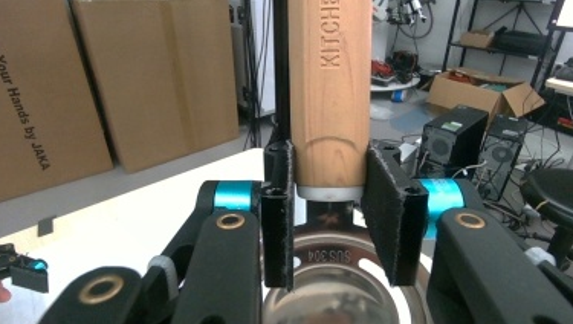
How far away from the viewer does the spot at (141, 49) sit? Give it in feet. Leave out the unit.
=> 5.6
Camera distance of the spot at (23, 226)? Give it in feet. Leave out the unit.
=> 5.0
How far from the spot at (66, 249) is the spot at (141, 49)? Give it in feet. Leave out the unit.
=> 4.8
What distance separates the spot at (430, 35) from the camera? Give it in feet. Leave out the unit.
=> 10.1
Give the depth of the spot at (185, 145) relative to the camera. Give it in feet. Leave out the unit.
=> 6.8
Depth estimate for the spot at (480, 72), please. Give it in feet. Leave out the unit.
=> 8.5
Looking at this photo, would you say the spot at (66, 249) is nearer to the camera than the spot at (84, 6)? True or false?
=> true
